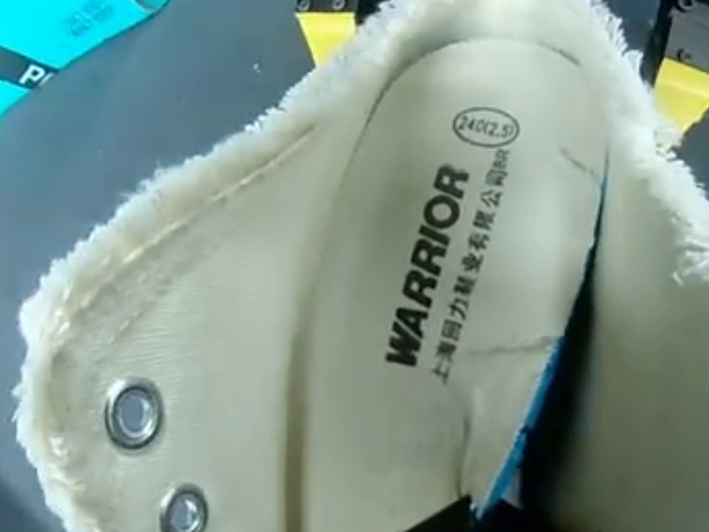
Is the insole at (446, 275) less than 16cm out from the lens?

Yep.

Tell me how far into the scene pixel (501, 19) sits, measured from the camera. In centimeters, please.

10.7cm.

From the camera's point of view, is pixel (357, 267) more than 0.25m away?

Nope.

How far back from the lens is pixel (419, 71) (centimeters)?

11.4cm.

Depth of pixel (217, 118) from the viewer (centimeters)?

17.4cm.

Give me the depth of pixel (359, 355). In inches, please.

4.1in.

